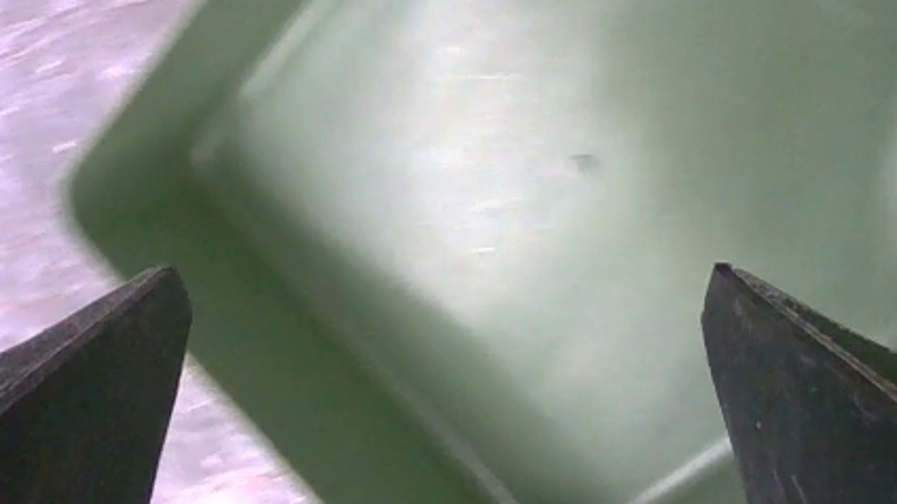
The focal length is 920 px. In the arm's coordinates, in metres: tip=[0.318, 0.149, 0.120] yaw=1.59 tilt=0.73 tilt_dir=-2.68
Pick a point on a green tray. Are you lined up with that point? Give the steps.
Green tray: pixel (593, 54)
Where the gripper would land, going straight down: (587, 158)
Gap right in the image ~ 0.002 m
Gap up in the image ~ 0.028 m
Image right, in the arm's axes = (cos(yaw), sin(yaw)) = (cos(1.59), sin(1.59)) = (-0.019, 1.000)
Image up, in the arm's axes = (-sin(yaw), cos(yaw)) = (-1.000, -0.019)
Move = gap right * image right + gap up * image up = 0.002 * (-0.019, 1.000) + 0.028 * (-1.000, -0.019) = (-0.028, 0.001) m
Target = tip + move = (0.318, 0.149) + (-0.028, 0.001) = (0.290, 0.150) m
Length of the move = sqrt((-0.028)**2 + 0.001**2) = 0.028 m
Lined up (within 0.02 m)? 0.028 >= 0.02, so no
